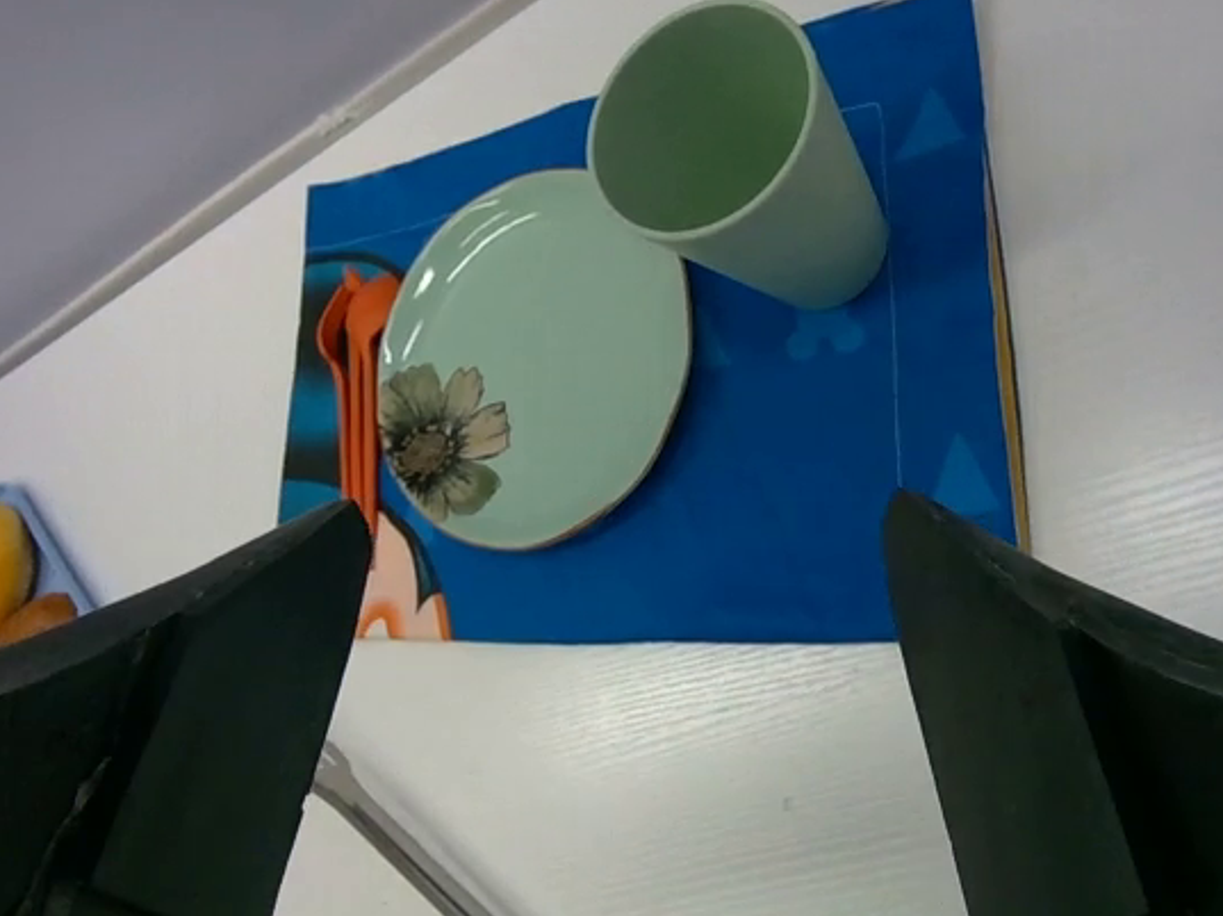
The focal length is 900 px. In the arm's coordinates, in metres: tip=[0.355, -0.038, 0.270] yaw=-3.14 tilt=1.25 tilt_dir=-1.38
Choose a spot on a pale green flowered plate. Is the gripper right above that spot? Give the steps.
Pale green flowered plate: at (538, 336)
Where the gripper would land: (957, 616)
Error right in the picture ≈ -0.189 m
Error up in the picture ≈ 0.148 m
Picture right, in the arm's axes = (cos(yaw), sin(yaw)) = (cos(-3.14), sin(-3.14)) = (-1.000, -0.002)
Picture up, in the arm's axes = (-sin(yaw), cos(yaw)) = (0.002, -1.000)
Move = error right × picture right + error up × picture up = -0.189 × (-1.000, -0.002) + 0.148 × (0.002, -1.000) = (0.189, -0.148) m
Target = tip + move = (0.355, -0.038) + (0.189, -0.148) = (0.544, -0.186) m
Length of the move = √(0.189² + (-0.148)²) = 0.240 m
Lined up (within 0.02 m)? 0.240 ≥ 0.02, so no
